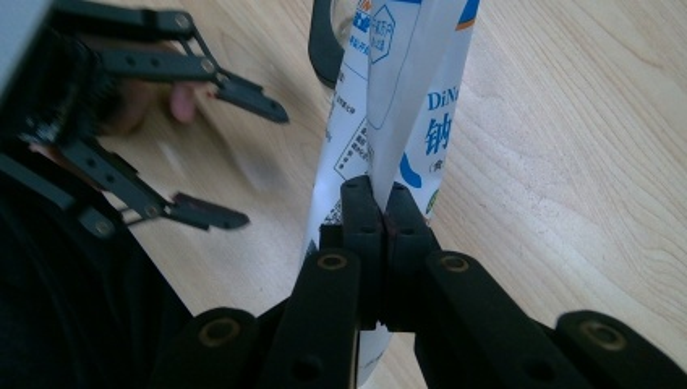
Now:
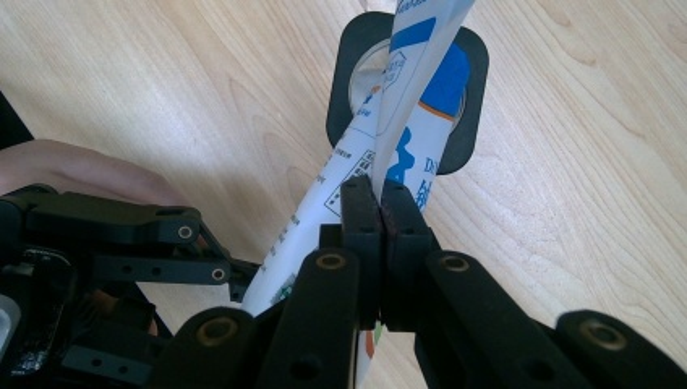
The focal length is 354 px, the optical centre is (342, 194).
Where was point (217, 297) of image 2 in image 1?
[217, 253]
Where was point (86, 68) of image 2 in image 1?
hidden
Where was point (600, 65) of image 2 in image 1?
out of view
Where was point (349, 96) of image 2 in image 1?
[331, 20]
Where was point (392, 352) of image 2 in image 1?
hidden
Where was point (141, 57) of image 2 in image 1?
hidden
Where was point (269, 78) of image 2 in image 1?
[260, 29]
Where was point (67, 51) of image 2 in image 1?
hidden
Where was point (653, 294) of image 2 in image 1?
[678, 236]
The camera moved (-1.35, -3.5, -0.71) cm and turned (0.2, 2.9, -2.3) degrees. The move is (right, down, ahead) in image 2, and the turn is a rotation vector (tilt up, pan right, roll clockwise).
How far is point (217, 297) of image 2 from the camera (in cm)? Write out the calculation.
In image 1: (217, 253)
Lens distortion: small
Corrected for the turn = (217, 253) rotated by (-0.2, -2.9, 2.3) degrees = (194, 250)
Disparity in y = 250 - 297 = -47 px
Pixels from centre = 250 - 194 = 56 px
Depth = (focal length * move down - pixels from centre * move ahead) / disparity = (354 * (-3.5) - 56 * (-0.71)) / (-47) = (-1239 - (-39.76)) / (-47) = -1199.24 / (-47) = 25.5 cm
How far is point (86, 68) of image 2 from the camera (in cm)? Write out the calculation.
In image 1: hidden, so can't triangulate
Estimated depth: about 24.9 cm
